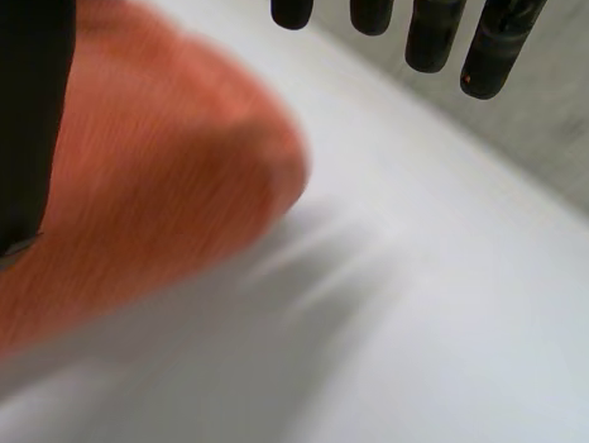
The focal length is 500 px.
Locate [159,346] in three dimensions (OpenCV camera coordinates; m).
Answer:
(-0.048, 0.044, 0.176)

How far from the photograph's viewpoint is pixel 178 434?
0.155m

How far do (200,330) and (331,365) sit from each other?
2.26 inches

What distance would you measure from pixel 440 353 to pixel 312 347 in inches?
2.96

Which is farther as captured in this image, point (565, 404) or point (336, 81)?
point (336, 81)

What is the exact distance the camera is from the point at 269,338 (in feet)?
0.666

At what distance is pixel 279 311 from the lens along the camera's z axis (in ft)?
0.713

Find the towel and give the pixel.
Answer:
(152, 201)

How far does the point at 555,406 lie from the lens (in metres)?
0.261

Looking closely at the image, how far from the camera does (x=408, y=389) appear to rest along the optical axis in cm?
21.9

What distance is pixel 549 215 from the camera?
51.7cm

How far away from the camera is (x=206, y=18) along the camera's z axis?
0.493m

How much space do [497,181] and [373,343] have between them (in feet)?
1.164

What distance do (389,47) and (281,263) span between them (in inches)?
19.14

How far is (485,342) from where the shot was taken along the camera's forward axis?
274 mm

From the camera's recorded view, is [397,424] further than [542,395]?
No

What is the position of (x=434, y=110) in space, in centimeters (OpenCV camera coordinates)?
(17.6, -14.0, 63.2)

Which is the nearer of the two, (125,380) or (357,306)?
(125,380)
